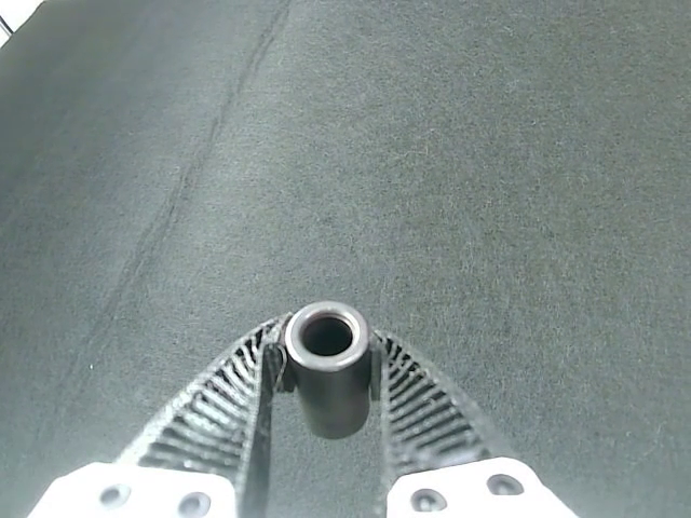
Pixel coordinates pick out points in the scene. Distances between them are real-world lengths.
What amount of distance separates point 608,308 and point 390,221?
0.346ft

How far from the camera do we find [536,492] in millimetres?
78

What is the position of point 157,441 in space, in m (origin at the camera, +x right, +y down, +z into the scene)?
(-0.033, 0.035, 0.089)

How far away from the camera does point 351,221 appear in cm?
26.0

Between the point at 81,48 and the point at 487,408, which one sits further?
the point at 81,48

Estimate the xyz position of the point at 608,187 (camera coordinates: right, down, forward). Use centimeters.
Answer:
(12.3, -2.9, 22.5)

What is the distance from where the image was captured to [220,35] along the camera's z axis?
375 millimetres

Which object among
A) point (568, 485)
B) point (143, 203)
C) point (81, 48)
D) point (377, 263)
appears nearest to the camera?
point (568, 485)

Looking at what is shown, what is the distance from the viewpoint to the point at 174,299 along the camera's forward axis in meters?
0.27

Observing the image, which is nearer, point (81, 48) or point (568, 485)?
point (568, 485)

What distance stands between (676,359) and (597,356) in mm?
27

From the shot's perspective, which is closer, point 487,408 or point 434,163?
point 487,408

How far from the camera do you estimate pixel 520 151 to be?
0.25 metres

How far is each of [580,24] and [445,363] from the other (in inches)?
8.20

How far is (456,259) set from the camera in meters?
0.23

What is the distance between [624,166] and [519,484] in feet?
0.65

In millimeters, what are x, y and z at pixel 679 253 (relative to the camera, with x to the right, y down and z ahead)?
(140, 1, 203)

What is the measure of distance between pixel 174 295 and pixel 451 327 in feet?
0.50

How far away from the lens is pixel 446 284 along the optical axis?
0.23 m

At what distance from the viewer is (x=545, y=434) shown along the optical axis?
18.6cm

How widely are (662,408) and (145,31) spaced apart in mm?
435

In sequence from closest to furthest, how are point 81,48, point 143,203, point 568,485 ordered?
point 568,485, point 143,203, point 81,48

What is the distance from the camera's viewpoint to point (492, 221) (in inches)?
9.25
